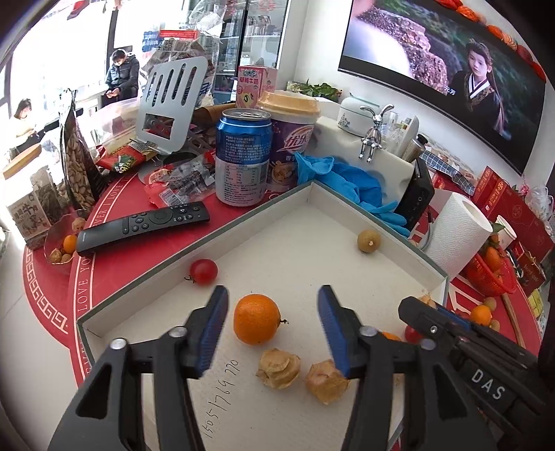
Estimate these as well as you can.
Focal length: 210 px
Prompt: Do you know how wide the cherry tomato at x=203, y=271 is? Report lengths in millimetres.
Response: 23 millimetres

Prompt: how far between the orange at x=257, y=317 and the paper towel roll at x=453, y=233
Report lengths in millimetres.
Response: 241 millimetres

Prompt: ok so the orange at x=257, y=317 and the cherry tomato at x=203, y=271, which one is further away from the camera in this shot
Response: the cherry tomato

